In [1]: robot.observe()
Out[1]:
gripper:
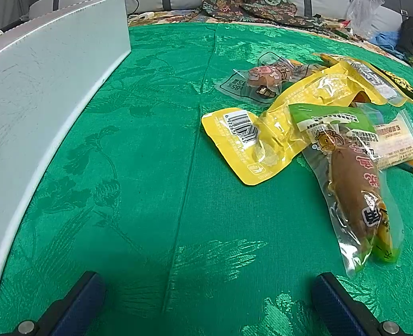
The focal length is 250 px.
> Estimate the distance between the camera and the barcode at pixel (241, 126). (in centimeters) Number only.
16.7
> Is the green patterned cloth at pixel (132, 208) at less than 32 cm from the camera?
yes
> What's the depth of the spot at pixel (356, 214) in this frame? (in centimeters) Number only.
11.3
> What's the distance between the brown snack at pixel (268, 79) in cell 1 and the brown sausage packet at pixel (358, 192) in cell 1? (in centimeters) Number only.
13.3
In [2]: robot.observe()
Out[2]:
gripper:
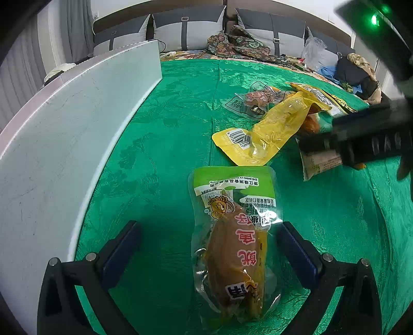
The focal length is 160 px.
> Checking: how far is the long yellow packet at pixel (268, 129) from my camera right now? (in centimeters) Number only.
14.3
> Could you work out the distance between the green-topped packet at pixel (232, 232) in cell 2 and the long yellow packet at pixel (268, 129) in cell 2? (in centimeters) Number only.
10.8
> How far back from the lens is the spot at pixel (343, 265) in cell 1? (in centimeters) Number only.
10.8
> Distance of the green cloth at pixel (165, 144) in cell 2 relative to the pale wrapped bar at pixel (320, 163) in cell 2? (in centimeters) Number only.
15.8
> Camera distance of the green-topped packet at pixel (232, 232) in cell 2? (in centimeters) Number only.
8.1
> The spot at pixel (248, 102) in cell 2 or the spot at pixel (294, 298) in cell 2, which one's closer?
spot at pixel (294, 298) in cell 2
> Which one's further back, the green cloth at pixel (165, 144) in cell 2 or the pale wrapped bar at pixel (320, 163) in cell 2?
green cloth
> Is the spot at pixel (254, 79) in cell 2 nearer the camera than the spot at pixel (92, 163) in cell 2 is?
no
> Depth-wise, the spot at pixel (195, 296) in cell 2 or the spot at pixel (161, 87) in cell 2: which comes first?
spot at pixel (195, 296) in cell 2
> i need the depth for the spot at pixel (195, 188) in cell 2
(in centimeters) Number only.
11.9
